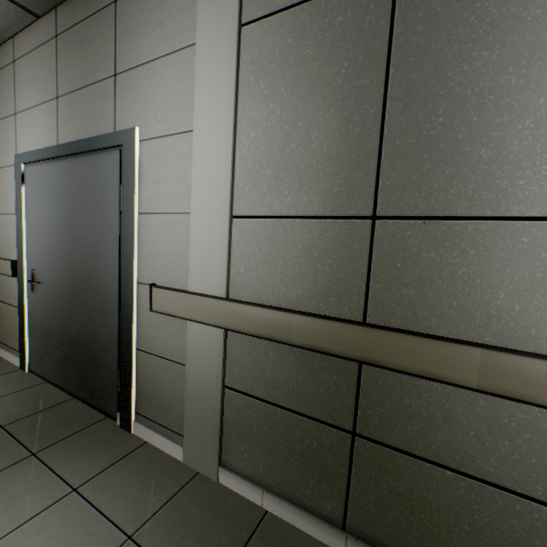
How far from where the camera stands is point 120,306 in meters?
2.11

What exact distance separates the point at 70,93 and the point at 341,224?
8.34ft

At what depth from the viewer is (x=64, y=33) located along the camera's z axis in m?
2.29

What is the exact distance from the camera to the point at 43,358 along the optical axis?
9.00ft

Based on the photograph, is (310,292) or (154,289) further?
(154,289)

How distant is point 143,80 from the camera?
1.87 metres

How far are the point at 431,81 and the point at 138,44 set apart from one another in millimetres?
1874

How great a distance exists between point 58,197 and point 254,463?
2615 millimetres

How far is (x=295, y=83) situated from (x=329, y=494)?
6.65ft

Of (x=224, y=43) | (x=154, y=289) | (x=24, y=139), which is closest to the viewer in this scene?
(x=224, y=43)

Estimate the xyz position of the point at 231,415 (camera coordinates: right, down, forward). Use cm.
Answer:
(-25, 84, 167)

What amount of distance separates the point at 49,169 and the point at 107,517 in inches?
105

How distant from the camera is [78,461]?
71.4 inches

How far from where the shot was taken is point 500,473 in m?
1.05

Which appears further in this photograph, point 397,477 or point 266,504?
point 266,504

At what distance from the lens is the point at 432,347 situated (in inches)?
42.8

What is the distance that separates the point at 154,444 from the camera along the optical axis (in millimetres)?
1992

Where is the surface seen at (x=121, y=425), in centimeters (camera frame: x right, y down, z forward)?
(-117, 117, 216)

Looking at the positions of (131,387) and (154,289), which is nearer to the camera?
(154,289)

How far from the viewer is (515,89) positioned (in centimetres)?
97

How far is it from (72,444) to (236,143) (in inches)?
90.1

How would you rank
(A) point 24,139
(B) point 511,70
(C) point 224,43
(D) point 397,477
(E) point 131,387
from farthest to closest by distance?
1. (A) point 24,139
2. (E) point 131,387
3. (C) point 224,43
4. (D) point 397,477
5. (B) point 511,70

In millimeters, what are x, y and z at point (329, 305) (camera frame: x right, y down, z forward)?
(268, 151, 1338)
